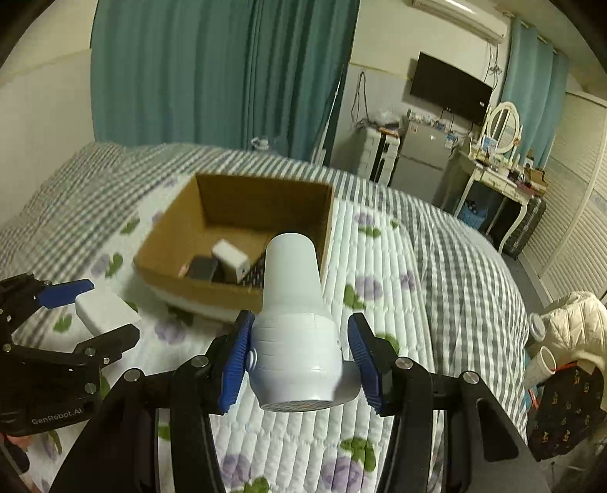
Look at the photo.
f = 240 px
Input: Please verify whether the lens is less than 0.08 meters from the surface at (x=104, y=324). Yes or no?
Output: No.
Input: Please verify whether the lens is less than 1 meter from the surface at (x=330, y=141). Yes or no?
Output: No.
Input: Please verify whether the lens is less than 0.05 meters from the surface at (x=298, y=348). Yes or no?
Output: No.
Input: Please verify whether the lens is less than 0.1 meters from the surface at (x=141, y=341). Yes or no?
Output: No.
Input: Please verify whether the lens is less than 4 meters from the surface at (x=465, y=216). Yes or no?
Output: Yes.
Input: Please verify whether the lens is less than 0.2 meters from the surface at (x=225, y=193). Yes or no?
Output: No.
